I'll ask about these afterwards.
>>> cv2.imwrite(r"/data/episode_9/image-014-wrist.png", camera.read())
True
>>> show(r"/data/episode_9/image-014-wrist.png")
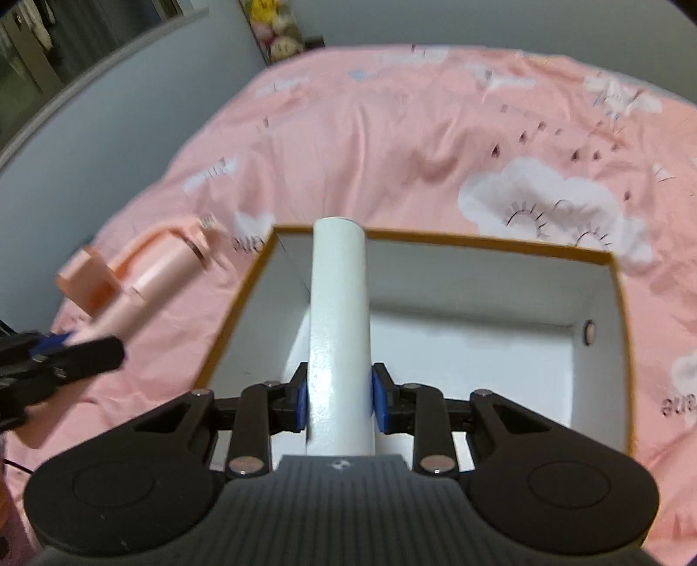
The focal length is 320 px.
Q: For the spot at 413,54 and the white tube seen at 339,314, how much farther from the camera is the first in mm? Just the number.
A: 532
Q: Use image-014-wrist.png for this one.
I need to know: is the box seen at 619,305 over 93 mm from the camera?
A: yes
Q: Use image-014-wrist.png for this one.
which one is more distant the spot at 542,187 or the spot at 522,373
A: spot at 542,187
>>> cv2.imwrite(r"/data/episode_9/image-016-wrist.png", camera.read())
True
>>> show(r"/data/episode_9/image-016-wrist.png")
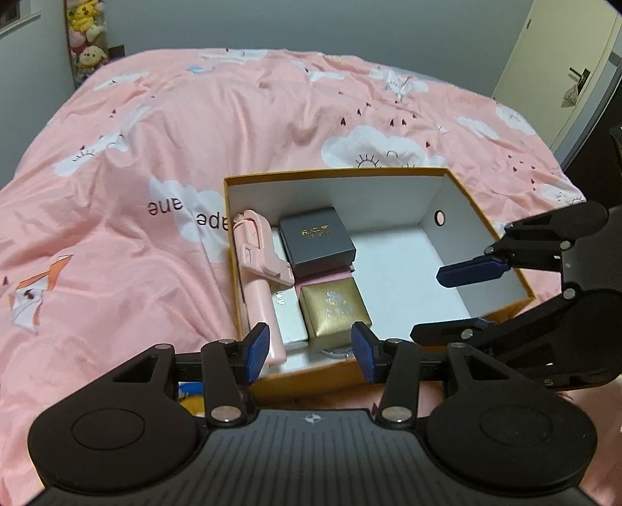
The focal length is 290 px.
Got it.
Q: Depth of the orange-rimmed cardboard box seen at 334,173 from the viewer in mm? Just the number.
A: 323
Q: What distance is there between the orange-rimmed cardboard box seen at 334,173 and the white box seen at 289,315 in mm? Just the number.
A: 166
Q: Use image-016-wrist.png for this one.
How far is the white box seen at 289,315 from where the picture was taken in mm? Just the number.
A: 298
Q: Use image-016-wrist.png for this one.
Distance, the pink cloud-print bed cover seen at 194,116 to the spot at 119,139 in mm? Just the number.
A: 130
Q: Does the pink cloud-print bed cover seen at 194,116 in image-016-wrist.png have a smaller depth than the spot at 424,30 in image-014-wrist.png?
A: yes
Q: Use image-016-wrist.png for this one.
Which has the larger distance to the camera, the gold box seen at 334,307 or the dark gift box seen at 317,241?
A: dark gift box
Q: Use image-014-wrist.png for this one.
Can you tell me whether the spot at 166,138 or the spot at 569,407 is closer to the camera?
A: spot at 569,407
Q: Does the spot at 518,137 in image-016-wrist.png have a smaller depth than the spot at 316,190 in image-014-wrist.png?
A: no
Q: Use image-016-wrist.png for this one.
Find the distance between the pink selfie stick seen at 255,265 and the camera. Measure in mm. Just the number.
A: 275
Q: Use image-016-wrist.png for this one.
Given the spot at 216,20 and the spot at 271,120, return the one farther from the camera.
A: spot at 216,20
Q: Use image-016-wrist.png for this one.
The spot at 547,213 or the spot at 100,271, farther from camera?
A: spot at 100,271
